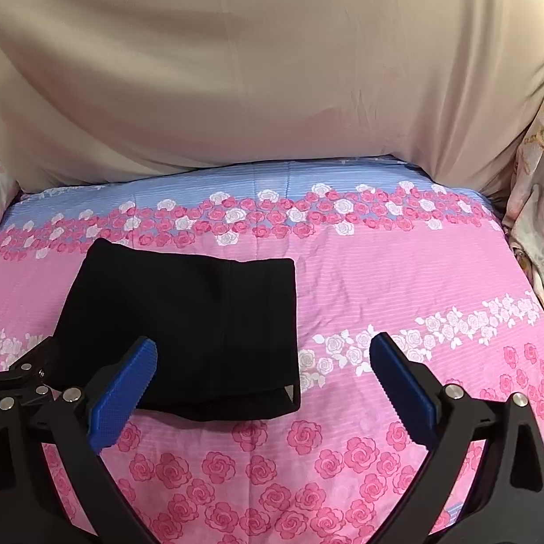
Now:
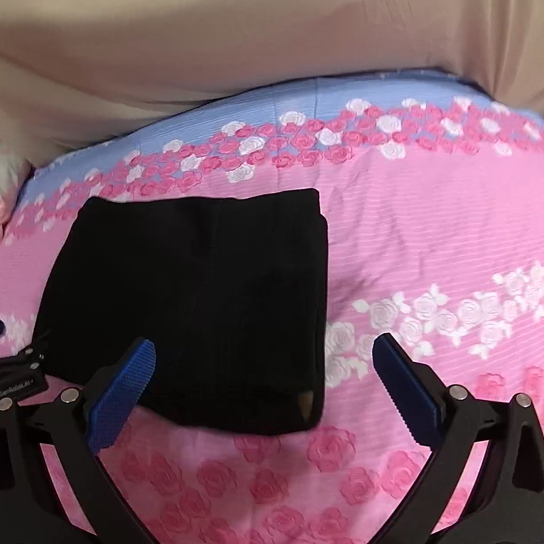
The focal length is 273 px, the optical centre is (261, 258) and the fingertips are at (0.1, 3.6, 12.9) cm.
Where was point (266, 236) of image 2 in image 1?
[261, 289]
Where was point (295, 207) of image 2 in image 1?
[280, 271]
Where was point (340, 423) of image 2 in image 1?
[309, 418]
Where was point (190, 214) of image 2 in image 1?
[198, 269]
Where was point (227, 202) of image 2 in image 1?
[231, 263]
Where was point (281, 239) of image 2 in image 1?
[271, 291]
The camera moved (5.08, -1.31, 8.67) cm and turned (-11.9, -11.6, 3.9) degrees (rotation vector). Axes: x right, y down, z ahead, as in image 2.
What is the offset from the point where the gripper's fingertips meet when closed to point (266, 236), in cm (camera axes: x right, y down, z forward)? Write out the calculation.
In image 1: (261, 289)
Lens distortion: small
With the camera's turn undone = (261, 289) rotated by (11.9, 11.6, -3.9) degrees = (317, 230)
Disparity in x = 317 - 266 = 51 px
Pixels from centre = 317 - 261 = 56 px
Depth = (focal length × move right - pixels from centre × move ahead) / disparity = (273 × 5.08 - 56 × 8.67) / 51 = (1386.84 - 485.52) / 51 = 901.32 / 51 = 17.7 cm
Right of the camera = (x - centre x) × depth / focal length = (266 - 261) × 17.7 / 273 = 0.3 cm
Down from the camera = (y - centre y) × depth / focal length = (236 - 258) × 17.7 / 273 = -1.4 cm
Offset = (right, down, depth) - fingertips = (0.3, -1.4, 17.7) - (0.1, 3.6, 12.9) = (0.2, -5.0, 4.8) cm
Between the fingers? no
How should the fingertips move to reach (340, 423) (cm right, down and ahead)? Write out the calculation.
In image 1: (309, 418)
Lens distortion: large, but it has little effect on this depth
With the camera's turn undone = (309, 418) rotated by (11.9, 11.6, -3.9) degrees = (370, 351)
Disparity in y = 351 - 423 = -72 px
Pixels from centre = 351 - 258 = 93 px
Depth = (focal length × move down - pixels from centre × move ahead) / disparity = (273 × (-1.31) - 93 × 8.67) / (-72) = (-357.63 - 806.31) / (-72) = -1163.94 / (-72) = 16.2 cm
Right of the camera ≈ 5.6 cm
Down from the camera ≈ 11.8 cm
Offset = (right, down, depth) - fingertips = (5.6, 11.8, 16.2) - (0.1, 3.6, 12.9) = (5.5, 8.2, 3.3) cm
Between the fingers? no
